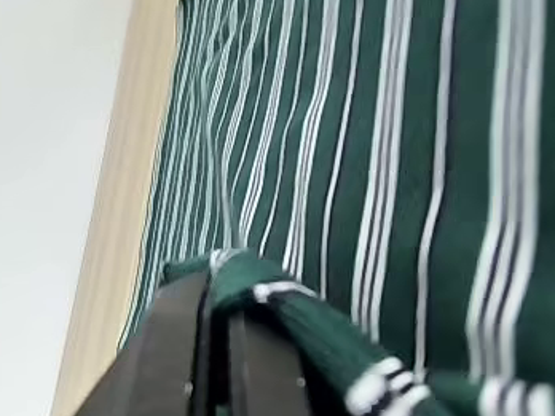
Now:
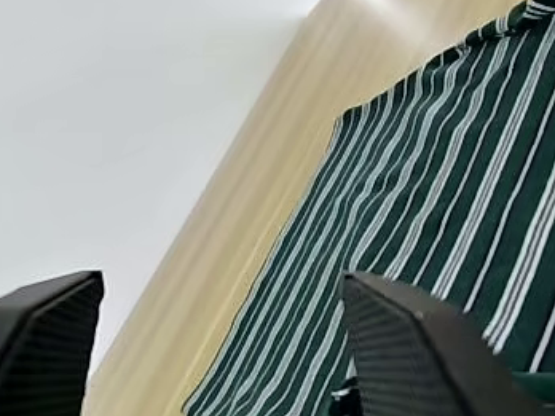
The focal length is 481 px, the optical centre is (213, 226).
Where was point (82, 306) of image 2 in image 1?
on the gripper
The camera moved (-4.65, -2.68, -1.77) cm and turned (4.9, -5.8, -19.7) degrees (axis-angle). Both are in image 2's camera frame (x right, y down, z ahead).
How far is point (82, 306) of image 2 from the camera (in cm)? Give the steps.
Match in image 1: it moves with the camera, so can't triangulate
Depth ~ 8.9 cm
